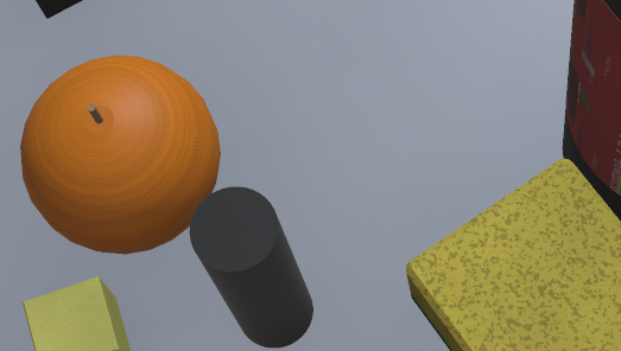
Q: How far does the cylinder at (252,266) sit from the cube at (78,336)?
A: 3 inches
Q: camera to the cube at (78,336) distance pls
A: 20 inches
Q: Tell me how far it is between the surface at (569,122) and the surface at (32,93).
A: 8 inches
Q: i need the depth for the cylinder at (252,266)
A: 18 inches
